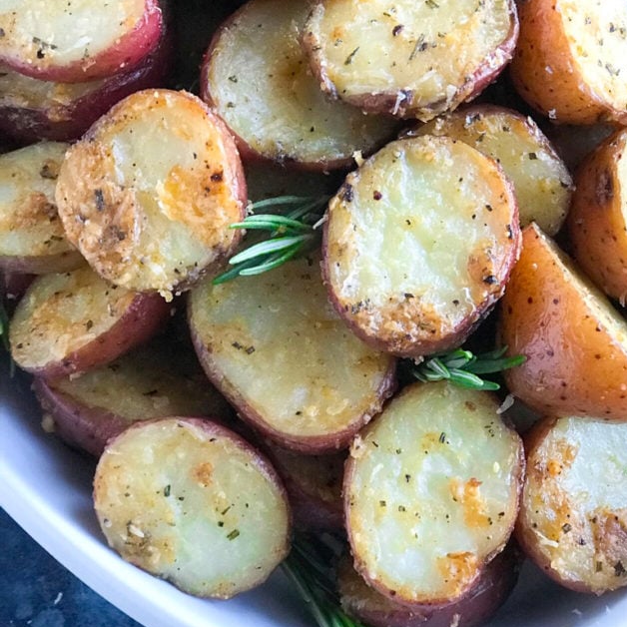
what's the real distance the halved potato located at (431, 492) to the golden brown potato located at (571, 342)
48 millimeters
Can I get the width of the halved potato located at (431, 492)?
40 millimeters
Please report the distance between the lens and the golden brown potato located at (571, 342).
369 millimeters
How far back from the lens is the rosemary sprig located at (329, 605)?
392 millimeters
